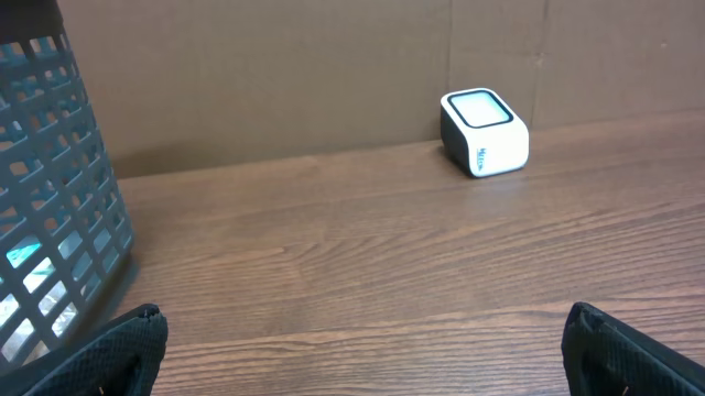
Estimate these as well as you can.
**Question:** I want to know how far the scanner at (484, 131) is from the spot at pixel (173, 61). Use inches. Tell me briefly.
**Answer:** Roughly 19.0in in a straight line.

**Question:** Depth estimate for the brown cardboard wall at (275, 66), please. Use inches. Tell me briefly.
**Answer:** The camera is 22.3in from the brown cardboard wall at (275, 66).

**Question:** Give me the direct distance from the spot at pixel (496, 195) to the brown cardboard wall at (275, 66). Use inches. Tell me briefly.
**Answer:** About 15.1in apart.

